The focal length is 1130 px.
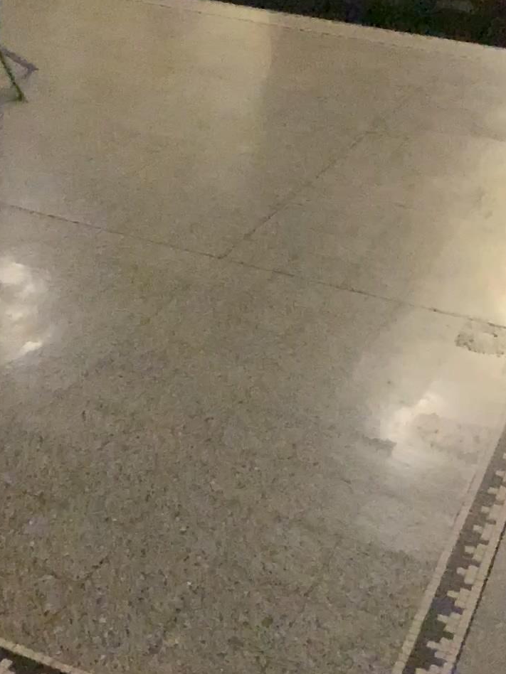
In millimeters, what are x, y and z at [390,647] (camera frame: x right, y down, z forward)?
(254, 577, 2105)

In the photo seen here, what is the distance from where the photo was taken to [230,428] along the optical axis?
273 cm

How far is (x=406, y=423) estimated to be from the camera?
282 centimetres

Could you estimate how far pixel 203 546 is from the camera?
7.61ft

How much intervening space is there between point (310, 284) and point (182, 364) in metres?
0.67

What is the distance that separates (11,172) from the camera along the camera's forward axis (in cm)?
413

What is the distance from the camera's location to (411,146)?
15.7 ft

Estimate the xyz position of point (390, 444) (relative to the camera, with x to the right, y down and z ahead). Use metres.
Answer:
(0.33, 0.26, 2.73)

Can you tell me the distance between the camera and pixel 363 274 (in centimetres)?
360

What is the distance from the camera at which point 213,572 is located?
225 cm

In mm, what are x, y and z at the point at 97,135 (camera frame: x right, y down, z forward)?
(-635, -819, 4578)

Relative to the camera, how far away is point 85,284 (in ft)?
11.0

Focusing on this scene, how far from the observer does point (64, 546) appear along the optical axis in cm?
227
